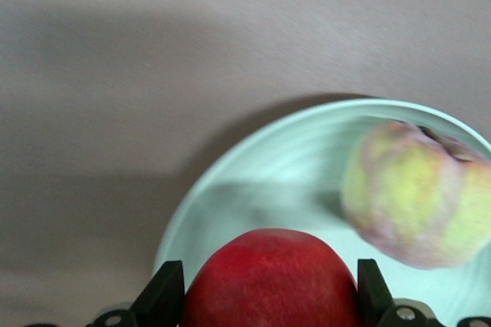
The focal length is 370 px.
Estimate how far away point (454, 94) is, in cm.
21.7
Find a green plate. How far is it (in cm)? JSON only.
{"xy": [274, 174], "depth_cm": 20.0}
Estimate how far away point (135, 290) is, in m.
0.209
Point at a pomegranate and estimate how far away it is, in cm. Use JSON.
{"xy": [274, 298], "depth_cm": 13.0}
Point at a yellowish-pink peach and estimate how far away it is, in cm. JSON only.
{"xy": [427, 194], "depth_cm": 15.3}
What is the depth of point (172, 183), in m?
0.198
